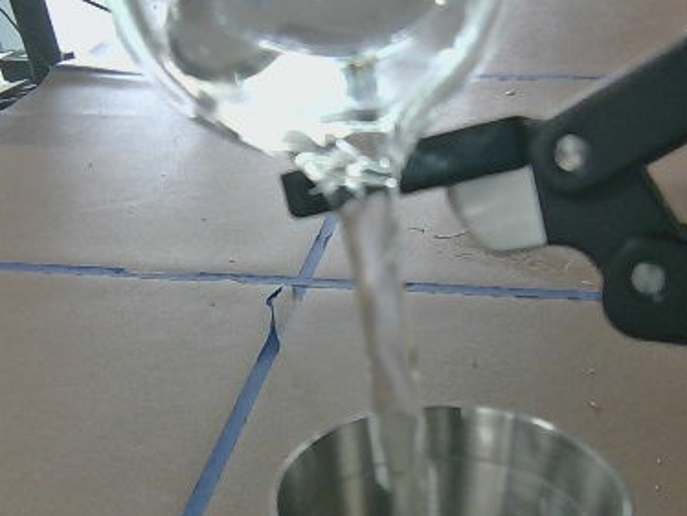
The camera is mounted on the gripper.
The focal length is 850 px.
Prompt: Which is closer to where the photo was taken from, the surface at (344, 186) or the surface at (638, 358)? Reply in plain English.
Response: The nearer one is the surface at (344, 186).

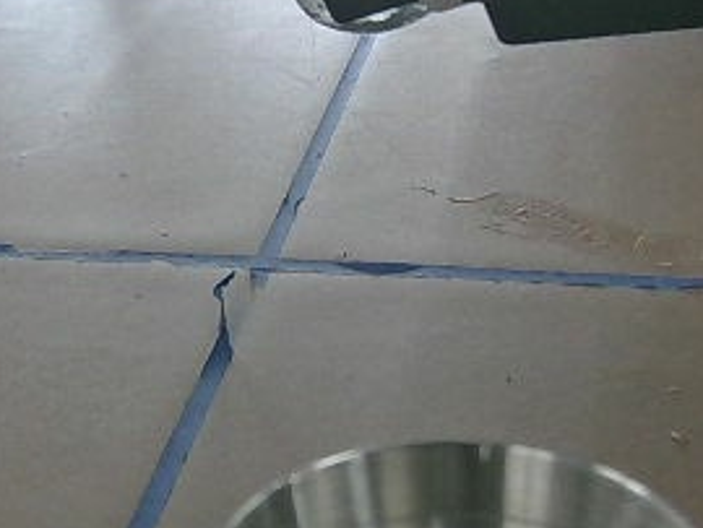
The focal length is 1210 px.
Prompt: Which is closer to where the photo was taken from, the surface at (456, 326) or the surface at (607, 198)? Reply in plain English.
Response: The nearer one is the surface at (456, 326).

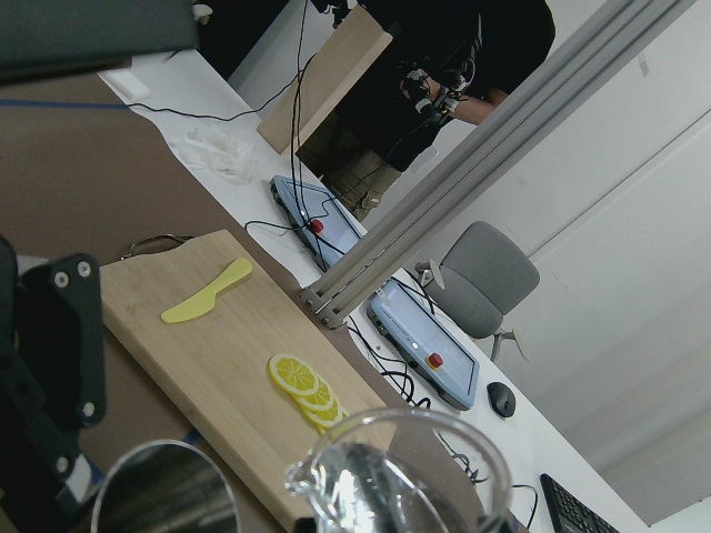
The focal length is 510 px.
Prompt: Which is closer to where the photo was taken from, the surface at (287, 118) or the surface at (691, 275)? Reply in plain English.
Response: The nearer one is the surface at (287, 118).

